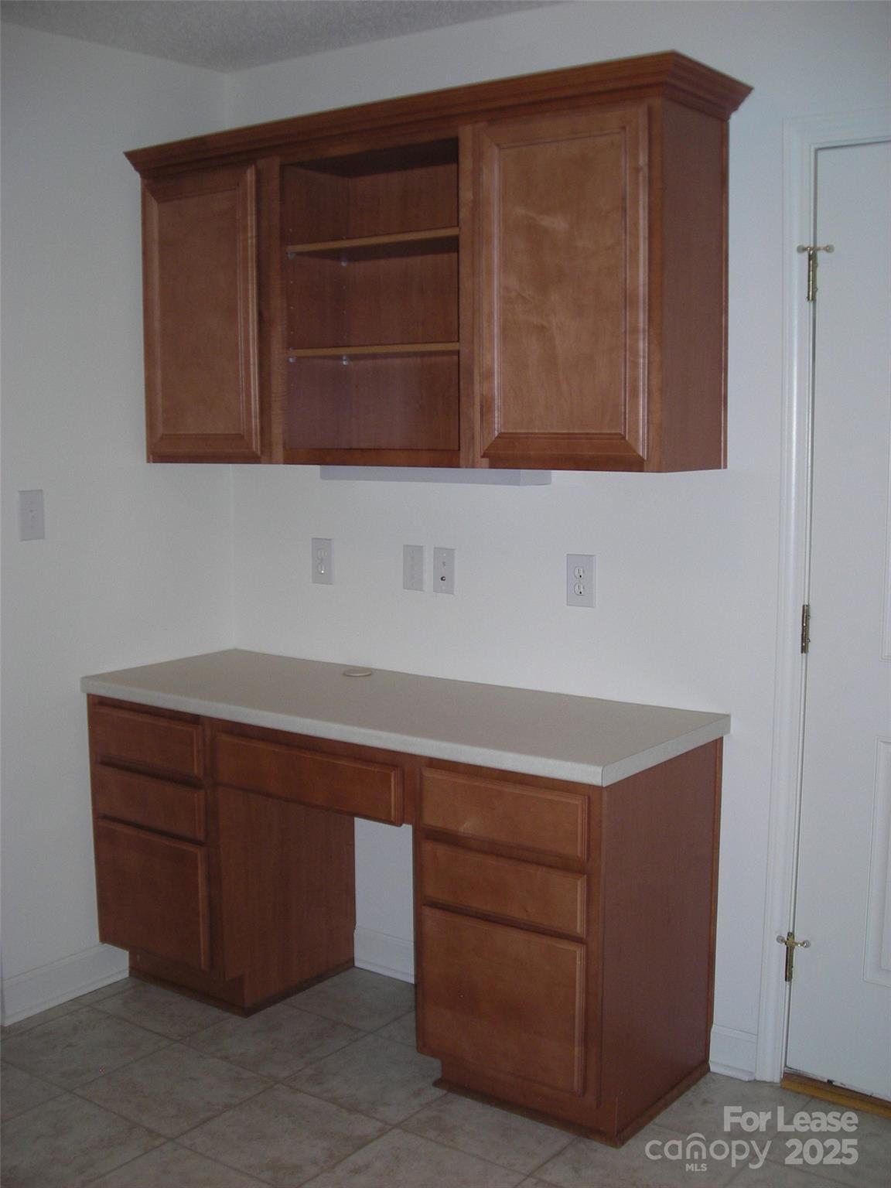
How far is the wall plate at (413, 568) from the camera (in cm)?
338.8
